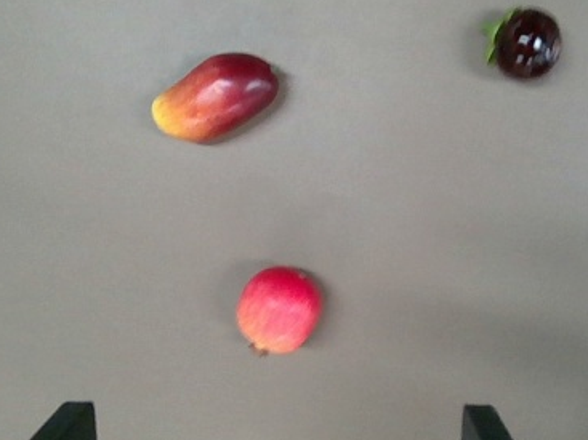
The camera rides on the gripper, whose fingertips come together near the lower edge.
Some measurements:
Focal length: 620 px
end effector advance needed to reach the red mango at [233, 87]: 40 cm
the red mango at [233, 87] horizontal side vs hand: Left
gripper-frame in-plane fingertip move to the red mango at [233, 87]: 7 cm left, then 13 cm up
